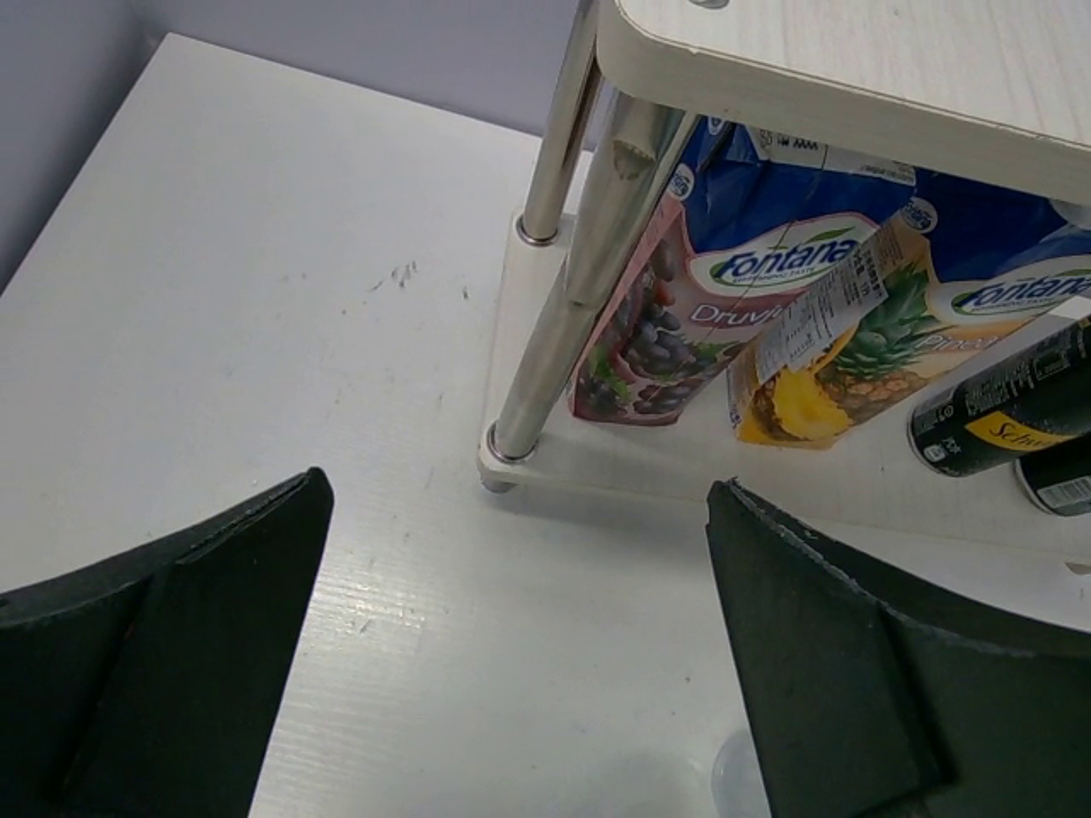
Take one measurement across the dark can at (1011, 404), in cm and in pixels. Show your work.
Actual size ~ 5.4 cm
Edges: (992, 366), (1036, 451)
Apparent size = sqrt((1036 - 992)**2 + (451 - 366)**2) = 96 px
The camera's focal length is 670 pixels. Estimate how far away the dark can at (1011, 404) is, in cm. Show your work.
Distance from the camera = focal length * actual size / apparent size = 670 * 5.4 / 96 = 37.7 cm
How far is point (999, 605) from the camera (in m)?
0.491
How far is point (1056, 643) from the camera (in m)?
0.062
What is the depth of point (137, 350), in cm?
44.4
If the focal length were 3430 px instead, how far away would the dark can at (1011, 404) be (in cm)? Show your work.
Distance from the camera = focal length * actual size / apparent size = 3430 * 5.4 / 96 = 192.9 cm
